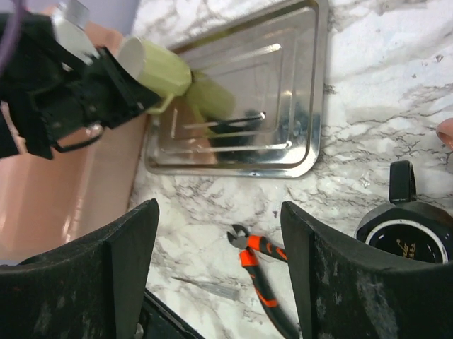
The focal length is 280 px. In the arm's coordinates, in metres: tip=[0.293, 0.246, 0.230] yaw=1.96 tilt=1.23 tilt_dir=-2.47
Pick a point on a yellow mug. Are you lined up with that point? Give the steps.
Yellow mug: pixel (154, 66)
Going straight down, the gripper lands at: (341, 227)
Offset right in the image: about -0.221 m
Offset up in the image: about 0.251 m
Image right, in the arm's axes = (cos(yaw), sin(yaw)) = (cos(1.96), sin(1.96)) = (-0.379, 0.925)
Image up, in the arm's axes = (-sin(yaw), cos(yaw)) = (-0.925, -0.379)
Move = offset right * image right + offset up * image up = -0.221 * (-0.379, 0.925) + 0.251 * (-0.925, -0.379) = (-0.148, -0.300) m
New position = tip + move = (0.293, 0.246) + (-0.148, -0.300) = (0.145, -0.054) m
Length of the move = sqrt((-0.148)^2 + (-0.300)^2) = 0.335 m
Lined up (within 0.02 m)? 0.335 >= 0.02, so no
